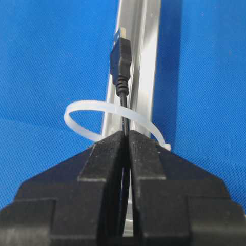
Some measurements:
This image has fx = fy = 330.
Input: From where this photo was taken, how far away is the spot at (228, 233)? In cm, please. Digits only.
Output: 6.6
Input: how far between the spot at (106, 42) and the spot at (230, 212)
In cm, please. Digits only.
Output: 20.8
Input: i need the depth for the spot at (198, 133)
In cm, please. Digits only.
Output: 24.0
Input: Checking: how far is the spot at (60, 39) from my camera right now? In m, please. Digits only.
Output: 0.258
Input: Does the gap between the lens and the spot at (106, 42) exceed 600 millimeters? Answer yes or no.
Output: No
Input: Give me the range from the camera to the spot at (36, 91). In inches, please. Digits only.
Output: 9.4
